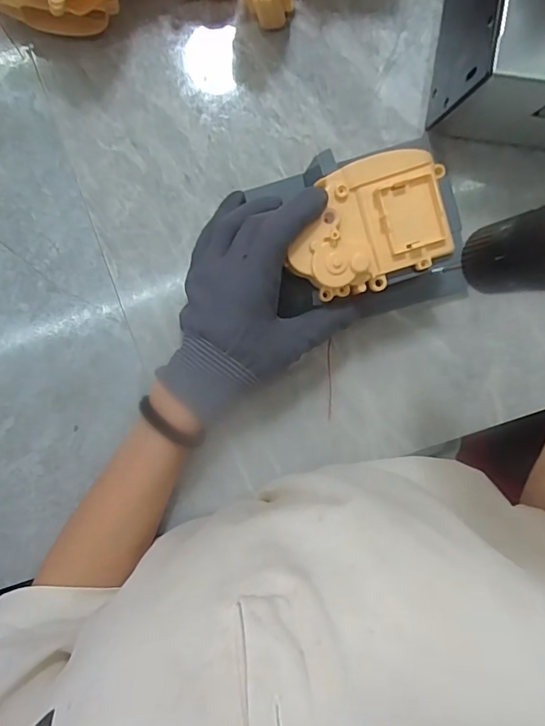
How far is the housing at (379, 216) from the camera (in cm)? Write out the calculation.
Opposite edges: (289, 247), (454, 246)
Actual span ≈ 9.9 cm
Span in the image = sqrt((454 - 289)^2 + (247 - 246)^2) = 165 px
Focal length ≈ 470 px
Distance = focal length * actual span / span in the image = 470 * 9.9 / 165 = 28.2 cm
